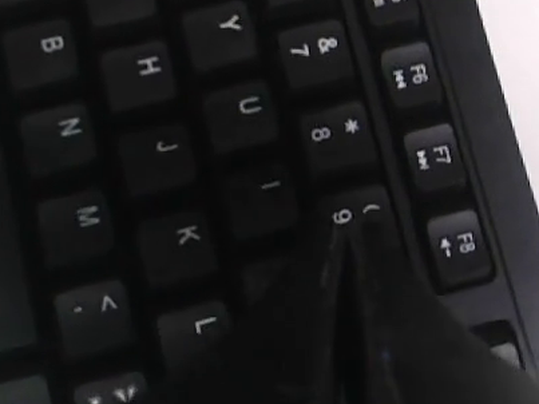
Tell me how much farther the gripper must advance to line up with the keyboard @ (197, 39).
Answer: 3.8 centimeters
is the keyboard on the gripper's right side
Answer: No
